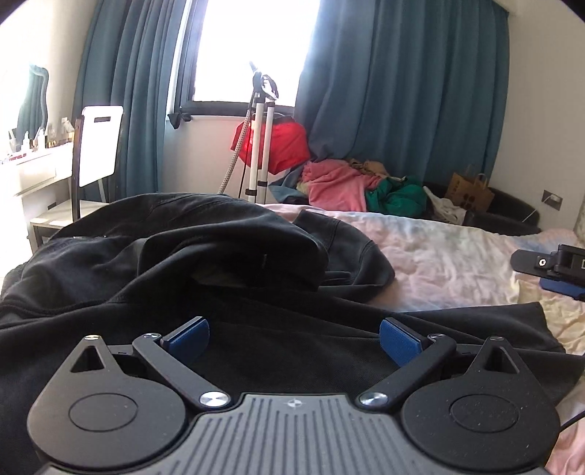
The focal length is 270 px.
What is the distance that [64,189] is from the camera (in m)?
1.401

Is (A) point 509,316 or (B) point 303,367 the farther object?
(A) point 509,316

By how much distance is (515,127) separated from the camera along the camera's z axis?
1.559 meters

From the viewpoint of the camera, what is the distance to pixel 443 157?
1797 millimetres

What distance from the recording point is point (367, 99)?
5.124 ft

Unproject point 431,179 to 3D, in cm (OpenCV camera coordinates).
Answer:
(104.5, -54.9, 185.5)

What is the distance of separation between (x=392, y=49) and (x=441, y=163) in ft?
3.054

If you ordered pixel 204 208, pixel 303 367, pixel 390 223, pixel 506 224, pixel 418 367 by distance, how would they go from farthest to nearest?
pixel 506 224 → pixel 390 223 → pixel 204 208 → pixel 303 367 → pixel 418 367

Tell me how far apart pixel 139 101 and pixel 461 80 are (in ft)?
7.727

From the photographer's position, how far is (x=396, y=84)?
5.023 feet

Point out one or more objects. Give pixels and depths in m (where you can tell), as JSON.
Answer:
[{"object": "white chair", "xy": [99, 146], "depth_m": 1.001}, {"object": "steamer stand", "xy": [260, 139]}, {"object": "black garment", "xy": [293, 314], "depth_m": 0.318}]

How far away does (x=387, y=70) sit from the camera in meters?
1.481

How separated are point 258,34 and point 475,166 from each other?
194.3cm

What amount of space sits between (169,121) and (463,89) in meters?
2.197

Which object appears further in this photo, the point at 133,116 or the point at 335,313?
the point at 133,116

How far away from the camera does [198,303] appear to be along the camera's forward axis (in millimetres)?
307

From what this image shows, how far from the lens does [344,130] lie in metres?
1.617

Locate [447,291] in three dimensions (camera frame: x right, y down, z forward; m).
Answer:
(0.254, 0.064, 0.403)
